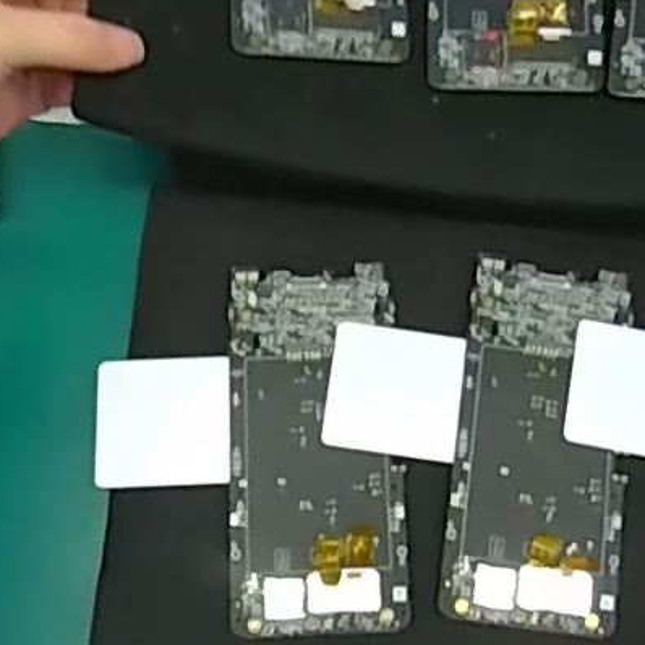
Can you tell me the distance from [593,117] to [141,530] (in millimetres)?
253

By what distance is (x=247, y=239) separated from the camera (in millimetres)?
410

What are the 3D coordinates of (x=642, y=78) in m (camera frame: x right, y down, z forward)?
(0.129, -0.098, 0.362)

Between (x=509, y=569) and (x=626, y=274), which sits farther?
(x=626, y=274)

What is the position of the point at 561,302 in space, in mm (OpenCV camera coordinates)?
(107, -9, 400)

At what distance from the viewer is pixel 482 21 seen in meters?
0.379

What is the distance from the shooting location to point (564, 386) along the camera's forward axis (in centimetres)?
38.9

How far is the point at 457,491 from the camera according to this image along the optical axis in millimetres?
376

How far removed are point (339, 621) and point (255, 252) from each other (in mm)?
163

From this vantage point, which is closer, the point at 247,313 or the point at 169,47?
the point at 169,47

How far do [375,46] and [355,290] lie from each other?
0.340 ft

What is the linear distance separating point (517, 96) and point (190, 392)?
7.30 inches

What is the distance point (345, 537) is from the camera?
37.3cm

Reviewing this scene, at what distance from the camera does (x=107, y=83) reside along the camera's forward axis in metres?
0.355

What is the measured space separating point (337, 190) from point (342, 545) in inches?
6.25

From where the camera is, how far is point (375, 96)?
0.377 metres

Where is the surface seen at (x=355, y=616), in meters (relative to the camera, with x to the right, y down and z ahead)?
(0.013, 0.120, 0.366)

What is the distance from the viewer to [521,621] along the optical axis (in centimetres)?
36.2

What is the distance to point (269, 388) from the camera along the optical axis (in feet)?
1.286

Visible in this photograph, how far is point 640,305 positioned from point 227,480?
0.198 meters
